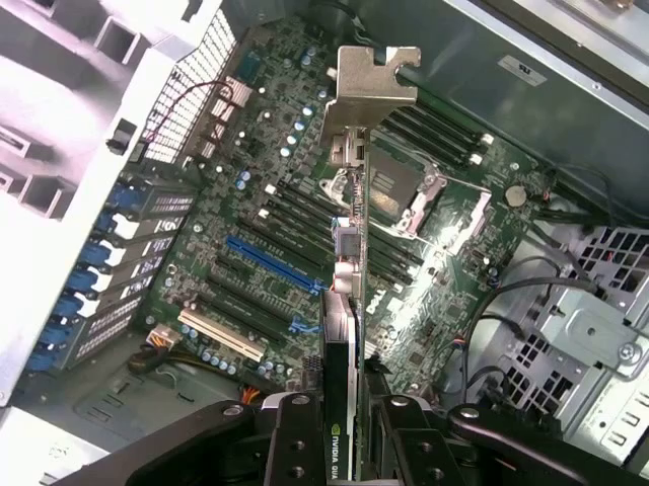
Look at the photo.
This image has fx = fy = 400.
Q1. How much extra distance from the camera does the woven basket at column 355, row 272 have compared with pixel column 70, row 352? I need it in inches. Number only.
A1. woven basket not found

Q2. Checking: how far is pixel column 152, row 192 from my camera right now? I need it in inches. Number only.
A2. 10.3

